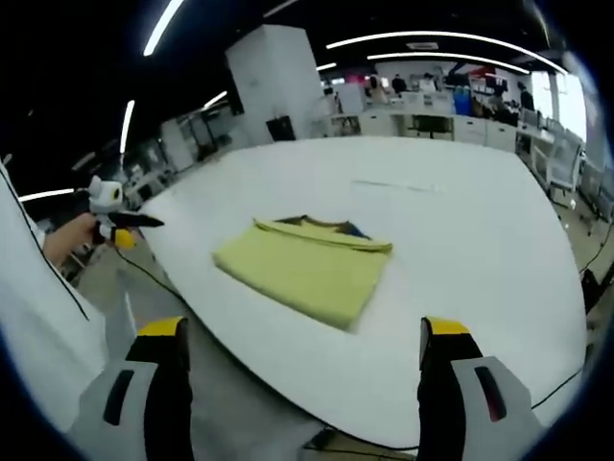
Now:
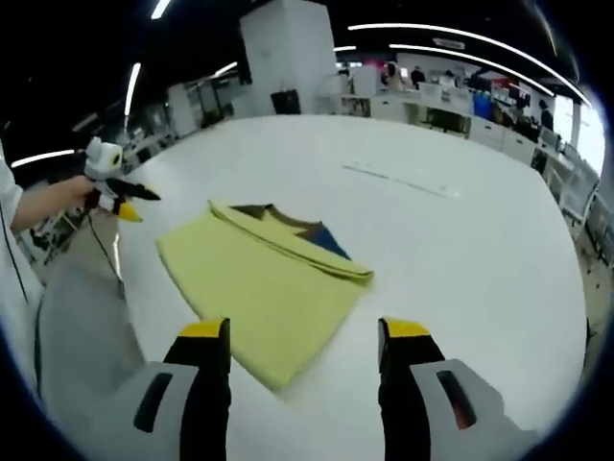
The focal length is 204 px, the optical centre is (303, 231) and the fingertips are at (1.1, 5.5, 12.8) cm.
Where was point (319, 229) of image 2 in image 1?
[348, 225]
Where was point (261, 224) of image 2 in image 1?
[302, 228]
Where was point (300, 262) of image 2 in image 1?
[341, 248]
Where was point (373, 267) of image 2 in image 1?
[391, 242]
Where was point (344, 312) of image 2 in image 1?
[379, 273]
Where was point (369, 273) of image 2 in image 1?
[389, 244]
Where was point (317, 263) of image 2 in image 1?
[353, 246]
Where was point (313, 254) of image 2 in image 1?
[349, 240]
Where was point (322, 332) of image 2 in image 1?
[366, 288]
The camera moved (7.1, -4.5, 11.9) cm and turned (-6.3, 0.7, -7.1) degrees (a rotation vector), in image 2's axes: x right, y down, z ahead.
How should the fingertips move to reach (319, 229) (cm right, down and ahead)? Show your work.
Match in image 1: (348, 225)
Lens distortion: small
With the camera's turn undone = (348, 225) rotated by (6.3, -0.7, 7.1) degrees = (348, 208)
Parallax in x = 348 - 319 = 29 px
Pixels from centre = 348 - 303 = 45 px
Depth = (focal length · move right - pixels from centre · move ahead) / parallax = (204 · 7.1 - 45 · 11.9) / 29 = (1448.4 - 535.5) / 29 = 912.9 / 29 = 31.5 cm
Right of the camera = (x - centre x) · depth / focal length = (319 - 303) · 31.5 / 204 = 2.5 cm
Down from the camera = (y - centre y) · depth / focal length = (229 - 231) · 31.5 / 204 = -0.3 cm
Offset = (right, down, depth) - fingertips = (2.5, -0.3, 31.5) - (1.1, 5.5, 12.8) = (1.4, -5.8, 18.7) cm
Between the fingers? no
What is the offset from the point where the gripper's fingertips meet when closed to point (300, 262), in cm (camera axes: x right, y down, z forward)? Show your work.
Match in image 1: (341, 248)
Lens distortion: small
With the camera's turn undone = (341, 248) rotated by (6.3, -0.7, 7.1) degrees = (337, 230)
Parallax in x = 337 - 300 = 37 px
Pixels from centre = 337 - 303 = 34 px
Depth = (focal length · move right - pixels from centre · move ahead) / parallax = (204 · 7.1 - 34 · 11.9) / 37 = (1448.4 - 404.6) / 37 = 1043.8 / 37 = 28.2 cm
Right of the camera = (x - centre x) · depth / focal length = (300 - 303) · 28.2 / 204 = -0.4 cm
Down from the camera = (y - centre y) · depth / focal length = (262 - 231) · 28.2 / 204 = 4.3 cm
Offset = (right, down, depth) - fingertips = (-0.4, 4.3, 28.2) - (1.1, 5.5, 12.8) = (-1.5, -1.2, 15.4) cm
Between the fingers? no
